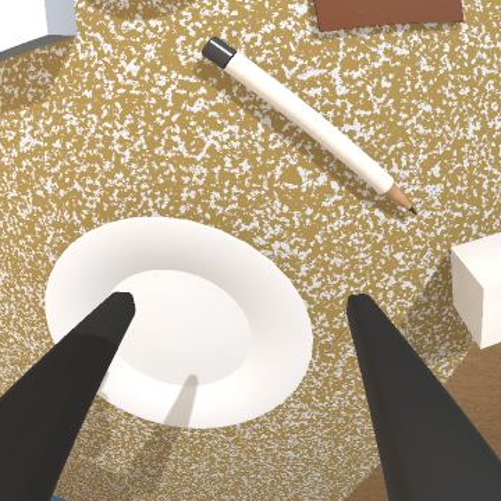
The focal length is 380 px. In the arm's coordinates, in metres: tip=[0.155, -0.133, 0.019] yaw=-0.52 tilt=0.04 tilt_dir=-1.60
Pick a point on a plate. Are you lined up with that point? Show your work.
Plate: pixel (188, 320)
Where the gripper would land: (253, 175)
Gap right in the image ~ -0.044 m
Gap up in the image ~ -0.093 m
Image right, in the arm's axes = (cos(yaw), sin(yaw)) = (cos(-0.52), sin(-0.52)) = (0.868, -0.497)
Image up, in the arm's axes = (-sin(yaw), cos(yaw)) = (0.497, 0.868)
Move = gap right * image right + gap up * image up = -0.044 * (0.868, -0.497) + (-0.093) * (0.497, 0.868) = (-0.084, -0.059) m
Goal = tip + move = (0.155, -0.133) + (-0.084, -0.059) = (0.071, -0.192) m
Length of the move = sqrt((-0.084)**2 + (-0.059)**2) = 0.103 m
Lined up (within 0.02 m)? 0.103 >= 0.02, so no
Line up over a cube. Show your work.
Cube: pixel (500, 287)
Where the gripper would land: (253, 175)
Gap right in the image ~ 0.130 m
Gap up in the image ~ -0.043 m
Image right, in the arm's axes = (cos(yaw), sin(yaw)) = (cos(-0.52), sin(-0.52)) = (0.868, -0.497)
Image up, in the arm's axes = (-sin(yaw), cos(yaw)) = (0.497, 0.868)
Move = gap right * image right + gap up * image up = 0.130 * (0.868, -0.497) + (-0.043) * (0.497, 0.868) = (0.091, -0.102) m
Goal = tip + move = (0.155, -0.133) + (0.091, -0.102) = (0.246, -0.235) m
Length of the move = sqrt(0.091**2 + (-0.102)**2) = 0.137 m
Already lined up (within 0.02 m)? 0.137 >= 0.02, so no
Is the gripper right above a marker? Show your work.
Marker: pixel (304, 117)
Where the gripper would land: (253, 175)
Gap right in the image ~ 0.025 m
Gap up in the image ~ 0.031 m
Image right, in the arm's axes = (cos(yaw), sin(yaw)) = (cos(-0.52), sin(-0.52)) = (0.868, -0.497)
Image up, in the arm's axes = (-sin(yaw), cos(yaw)) = (0.497, 0.868)
Move = gap right * image right + gap up * image up = 0.025 * (0.868, -0.497) + 0.031 * (0.497, 0.868) = (0.037, 0.014) m
Goal = tip + move = (0.155, -0.133) + (0.037, 0.014) = (0.192, -0.119) m
Length of the move = sqrt(0.037**2 + 0.014**2) = 0.040 m
Lined up (within 0.02 m)? 0.040 >= 0.02, so no
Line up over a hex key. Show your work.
Hex key: pixel (340, 338)
Where the gripper would land: (253, 175)
Gap right in the image ~ 0.054 m
Gap up in the image ~ -0.110 m
Image right, in the arm's axes = (cos(yaw), sin(yaw)) = (cos(-0.52), sin(-0.52)) = (0.868, -0.497)
Image up, in the arm's axes = (-sin(yaw), cos(yaw)) = (0.497, 0.868)
Move = gap right * image right + gap up * image up = 0.054 * (0.868, -0.497) + (-0.110) * (0.497, 0.868) = (-0.008, -0.122) m
Goal = tip + move = (0.155, -0.133) + (-0.008, -0.122) = (0.147, -0.255) m
Length of the move = sqrt((-0.008)**2 + (-0.122)**2) = 0.122 m
Already lined up (within 0.02 m)? 0.122 >= 0.02, so no
